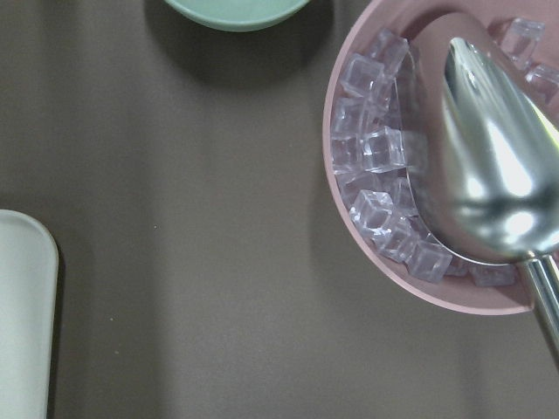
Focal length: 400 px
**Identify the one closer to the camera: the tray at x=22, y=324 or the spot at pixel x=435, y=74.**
spot at pixel x=435, y=74

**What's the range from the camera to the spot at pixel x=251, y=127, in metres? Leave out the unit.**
0.301

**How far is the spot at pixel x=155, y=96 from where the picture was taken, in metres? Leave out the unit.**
0.293

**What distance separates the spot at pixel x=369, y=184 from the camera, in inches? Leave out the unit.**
9.9

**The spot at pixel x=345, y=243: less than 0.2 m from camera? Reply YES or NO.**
NO

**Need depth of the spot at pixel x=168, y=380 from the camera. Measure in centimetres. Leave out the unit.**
30.4

